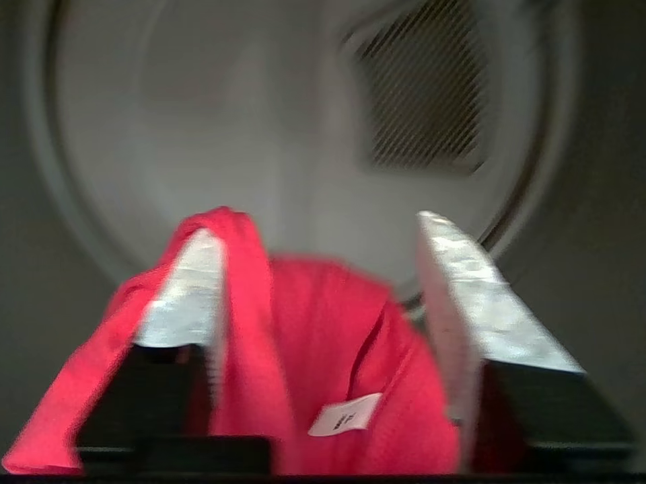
Please estimate how far the spot at (356, 254) lies from the spot at (301, 244). (in m) Round it.
=> 0.08 m
Measure how far the spot at (280, 35) and the spot at (99, 246) are from each other. (in m) Round it.
=> 0.38 m
how far away is the spot at (99, 246) from the camera in this shot
(in m) Round it.
=> 0.59 m
Give me the range from the camera to the spot at (356, 254). (in m) Round it.
=> 0.65 m
I want to know how far the spot at (235, 91) is from the camera. (in m) Round it.
=> 0.59 m
